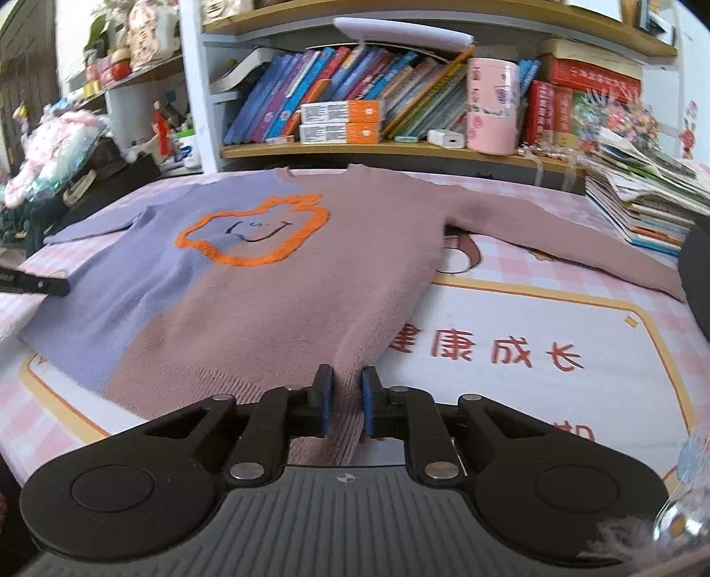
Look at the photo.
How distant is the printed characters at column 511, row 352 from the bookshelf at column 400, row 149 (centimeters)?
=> The distance is about 44.8 cm.
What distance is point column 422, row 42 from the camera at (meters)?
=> Close to 0.420 m.
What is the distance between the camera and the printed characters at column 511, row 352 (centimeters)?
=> I'd say 18.2 cm.
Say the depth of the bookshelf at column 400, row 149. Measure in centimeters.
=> Approximately 52.7 cm.
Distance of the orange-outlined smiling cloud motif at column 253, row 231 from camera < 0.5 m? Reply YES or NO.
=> YES
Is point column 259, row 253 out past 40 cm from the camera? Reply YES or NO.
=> NO
